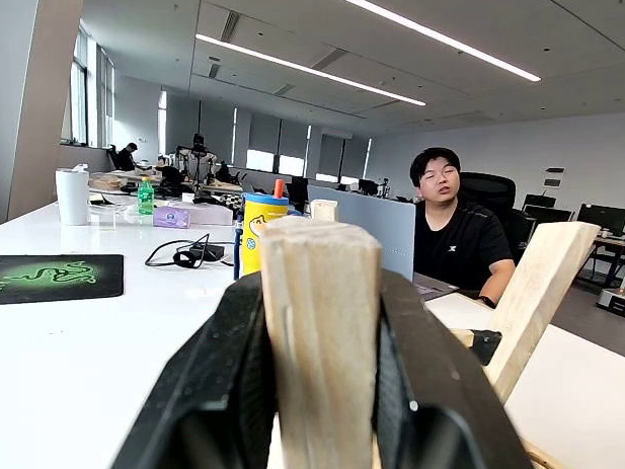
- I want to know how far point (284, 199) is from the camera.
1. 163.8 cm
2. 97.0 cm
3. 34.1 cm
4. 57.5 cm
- 4
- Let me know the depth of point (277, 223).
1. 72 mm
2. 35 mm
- 1
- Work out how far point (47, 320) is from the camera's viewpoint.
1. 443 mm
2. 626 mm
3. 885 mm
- 1
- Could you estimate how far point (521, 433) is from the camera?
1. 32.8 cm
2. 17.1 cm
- 1
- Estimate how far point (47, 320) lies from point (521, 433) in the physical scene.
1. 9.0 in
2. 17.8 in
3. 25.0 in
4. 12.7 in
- 3
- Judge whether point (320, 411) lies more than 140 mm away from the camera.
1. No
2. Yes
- 1
